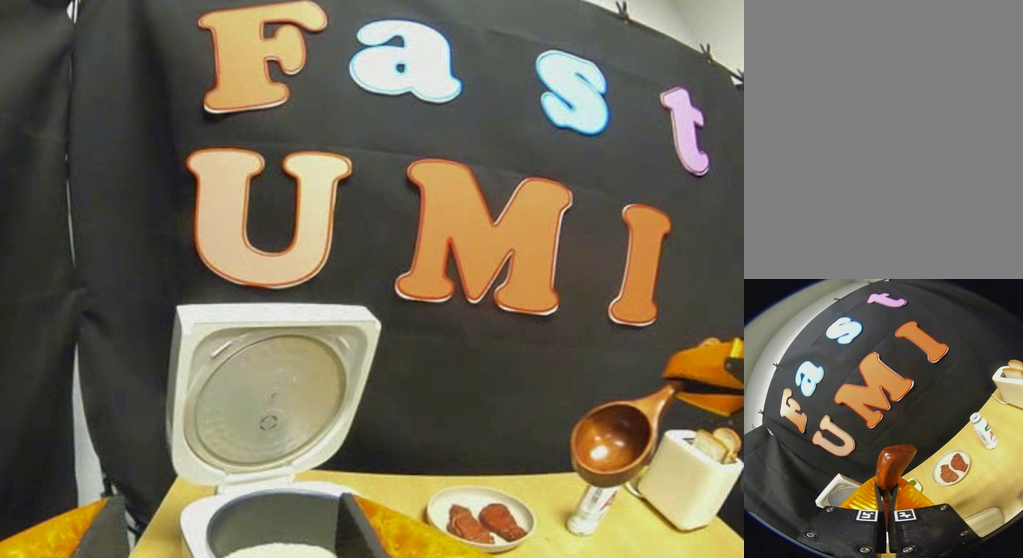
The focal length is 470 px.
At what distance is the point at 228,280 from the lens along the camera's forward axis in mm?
920

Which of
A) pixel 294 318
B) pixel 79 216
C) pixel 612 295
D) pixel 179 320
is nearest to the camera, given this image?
pixel 179 320

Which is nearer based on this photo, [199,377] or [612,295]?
[199,377]

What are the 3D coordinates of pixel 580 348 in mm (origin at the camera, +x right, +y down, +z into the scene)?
(501, 165, 987)

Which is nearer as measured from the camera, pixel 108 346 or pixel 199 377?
pixel 199 377

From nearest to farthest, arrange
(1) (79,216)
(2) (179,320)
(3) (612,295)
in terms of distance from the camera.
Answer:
(2) (179,320)
(1) (79,216)
(3) (612,295)

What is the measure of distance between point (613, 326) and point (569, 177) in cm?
39.1

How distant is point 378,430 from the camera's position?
3.153ft

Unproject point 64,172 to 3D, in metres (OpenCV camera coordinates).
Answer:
(-0.661, -0.294, 0.829)

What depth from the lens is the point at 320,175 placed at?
0.90 metres

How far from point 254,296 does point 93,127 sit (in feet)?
1.90

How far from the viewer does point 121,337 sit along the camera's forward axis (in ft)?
3.02

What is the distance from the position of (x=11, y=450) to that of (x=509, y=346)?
105.6cm

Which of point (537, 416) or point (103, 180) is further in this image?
point (537, 416)

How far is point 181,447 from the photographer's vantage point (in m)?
0.44

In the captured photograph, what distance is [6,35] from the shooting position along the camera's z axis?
55.2 cm

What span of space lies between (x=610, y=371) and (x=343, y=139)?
2.821 feet

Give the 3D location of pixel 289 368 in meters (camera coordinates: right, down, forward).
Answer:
(-0.089, 0.112, 0.486)

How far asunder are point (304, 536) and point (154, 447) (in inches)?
25.57

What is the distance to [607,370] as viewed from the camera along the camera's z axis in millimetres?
999

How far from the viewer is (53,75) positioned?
743 millimetres

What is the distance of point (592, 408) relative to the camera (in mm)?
1004

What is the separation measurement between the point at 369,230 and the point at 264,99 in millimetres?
383
